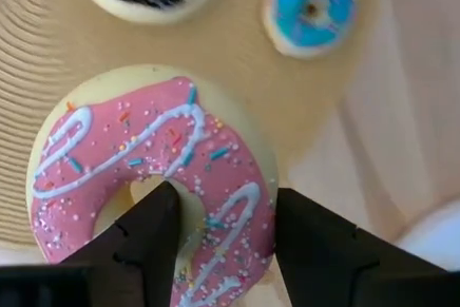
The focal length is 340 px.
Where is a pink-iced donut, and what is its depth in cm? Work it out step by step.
Location: (146, 122)
Edges: (42, 127), (272, 246)
Apparent size = sqrt((272 - 42)**2 + (246 - 127)**2) = 259 px
Real size ~ 7.4 cm
Depth = focal length * real size / apparent size = 340 * 7.4 / 259 = 9.7 cm
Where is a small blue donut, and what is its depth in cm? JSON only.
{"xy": [310, 6], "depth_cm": 18.2}
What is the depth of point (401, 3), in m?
0.198
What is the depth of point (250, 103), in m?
0.213
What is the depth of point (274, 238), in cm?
9.6
